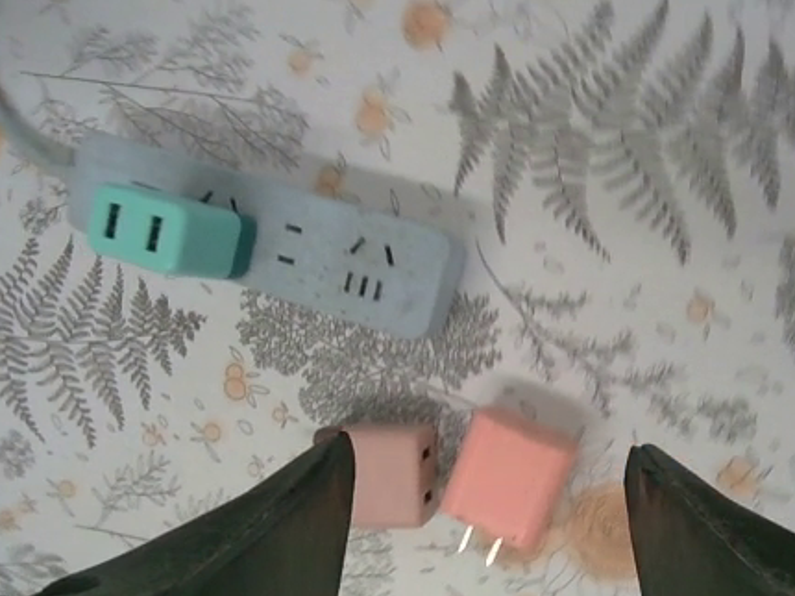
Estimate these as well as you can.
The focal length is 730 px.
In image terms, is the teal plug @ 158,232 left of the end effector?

yep

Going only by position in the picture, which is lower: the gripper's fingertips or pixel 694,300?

the gripper's fingertips

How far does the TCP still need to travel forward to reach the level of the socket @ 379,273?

126 millimetres

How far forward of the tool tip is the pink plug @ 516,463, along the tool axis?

66 millimetres

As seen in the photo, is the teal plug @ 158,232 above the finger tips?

yep

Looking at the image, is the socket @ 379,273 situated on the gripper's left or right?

left

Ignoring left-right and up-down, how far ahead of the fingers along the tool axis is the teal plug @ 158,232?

118 millimetres

